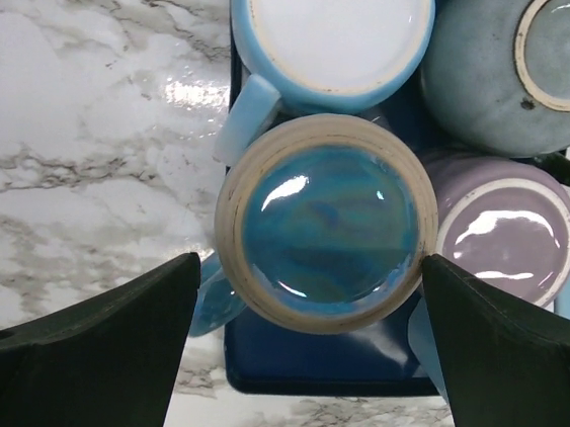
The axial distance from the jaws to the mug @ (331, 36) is 6.8 cm.
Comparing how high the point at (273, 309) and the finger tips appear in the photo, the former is lower.
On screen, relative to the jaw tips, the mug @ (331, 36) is higher.
